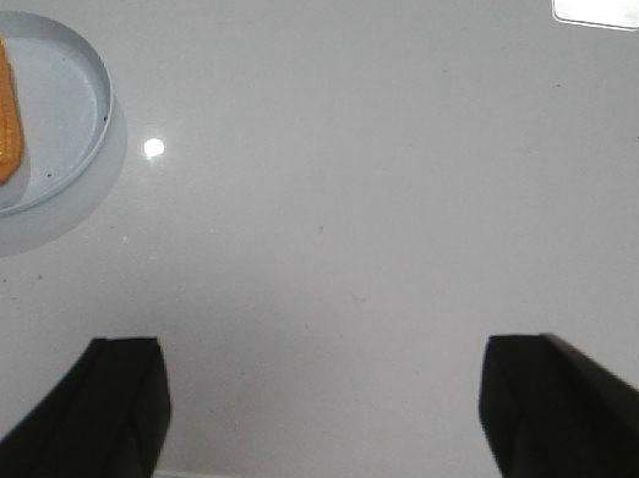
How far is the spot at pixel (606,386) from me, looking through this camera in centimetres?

8.8

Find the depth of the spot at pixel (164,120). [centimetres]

47.8

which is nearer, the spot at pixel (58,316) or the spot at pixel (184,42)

spot at pixel (58,316)

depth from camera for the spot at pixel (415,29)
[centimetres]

53.5

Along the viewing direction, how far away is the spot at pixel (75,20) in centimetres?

51.0

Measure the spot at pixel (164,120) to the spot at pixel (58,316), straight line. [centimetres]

17.0

